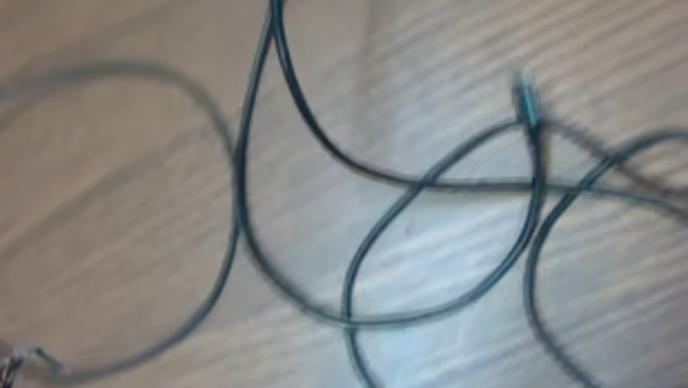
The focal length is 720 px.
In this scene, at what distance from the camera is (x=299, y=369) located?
16.43 inches

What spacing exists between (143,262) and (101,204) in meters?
0.049

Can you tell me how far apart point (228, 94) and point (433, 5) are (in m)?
0.139

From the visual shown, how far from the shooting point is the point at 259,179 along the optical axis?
44.0cm

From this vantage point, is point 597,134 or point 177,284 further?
point 177,284

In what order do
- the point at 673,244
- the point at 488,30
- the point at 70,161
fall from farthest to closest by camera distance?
the point at 70,161
the point at 488,30
the point at 673,244

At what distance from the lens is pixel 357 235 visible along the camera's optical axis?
1.376 feet

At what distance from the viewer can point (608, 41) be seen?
0.397 m

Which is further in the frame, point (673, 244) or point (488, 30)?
point (488, 30)

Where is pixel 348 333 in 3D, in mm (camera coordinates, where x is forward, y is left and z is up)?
(413, -3, -77)

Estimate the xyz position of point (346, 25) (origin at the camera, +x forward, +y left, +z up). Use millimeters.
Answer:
(440, -1, 104)

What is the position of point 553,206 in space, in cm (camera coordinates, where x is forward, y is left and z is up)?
(39.3, -11.4, -0.6)

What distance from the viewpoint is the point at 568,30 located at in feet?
1.325

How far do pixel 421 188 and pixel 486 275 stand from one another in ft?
0.197

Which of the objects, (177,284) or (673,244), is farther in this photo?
(177,284)

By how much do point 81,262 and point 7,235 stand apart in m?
0.060

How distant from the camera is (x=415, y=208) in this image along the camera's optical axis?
413 millimetres

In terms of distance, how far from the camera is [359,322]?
41.2 centimetres

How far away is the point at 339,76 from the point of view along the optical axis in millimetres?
436

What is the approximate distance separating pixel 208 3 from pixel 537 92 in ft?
0.720

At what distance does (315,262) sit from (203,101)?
12.6cm

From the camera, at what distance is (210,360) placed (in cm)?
43.2

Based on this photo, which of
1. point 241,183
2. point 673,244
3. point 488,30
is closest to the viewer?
point 673,244
